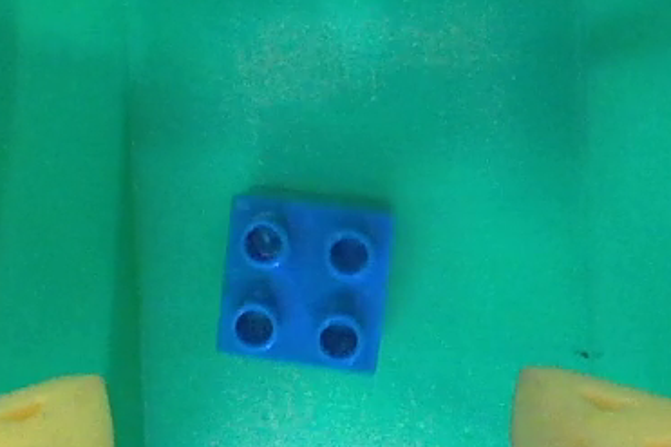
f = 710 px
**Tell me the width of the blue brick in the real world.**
Something like 3.1 cm.

